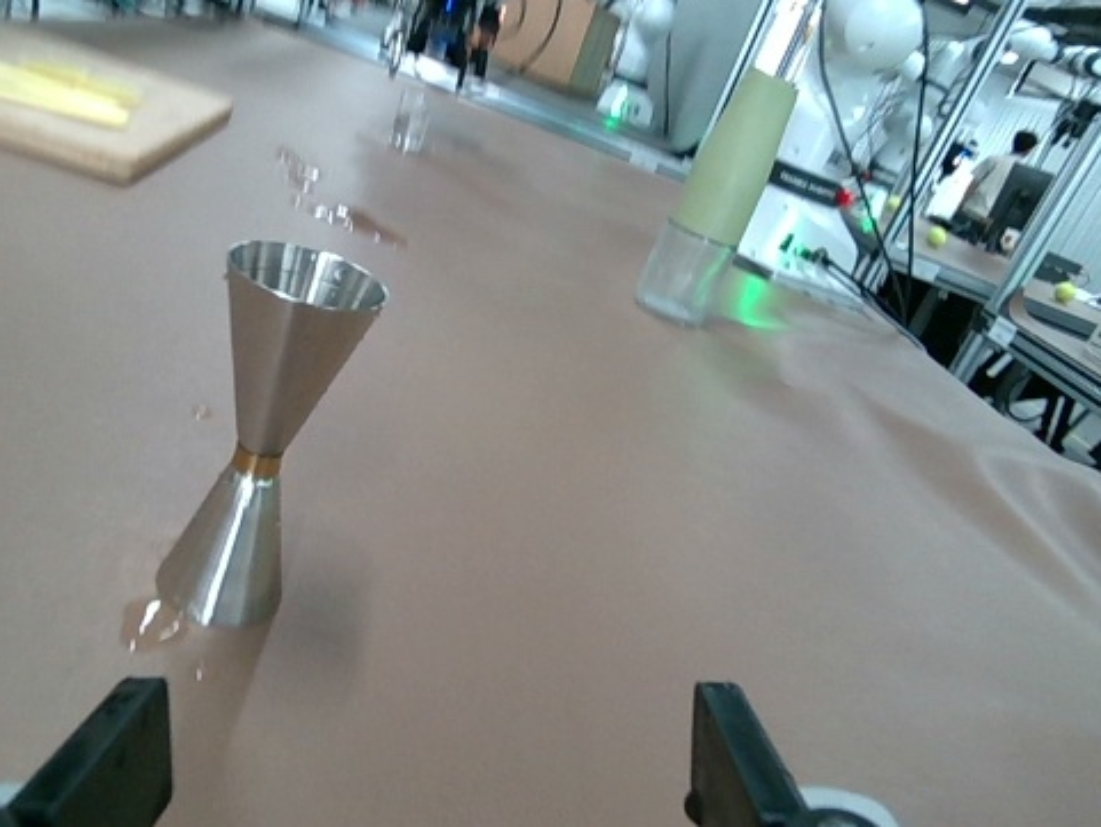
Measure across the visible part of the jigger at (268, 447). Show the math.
Real size ≈ 12.2 cm
Edges: (229, 623), (313, 250)
Size in pixels = sqrt((313 - 229)^2 + (623 - 250)^2) = 382 px
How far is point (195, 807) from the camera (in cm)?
22.1
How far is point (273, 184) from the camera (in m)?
0.770
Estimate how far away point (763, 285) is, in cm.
118.8
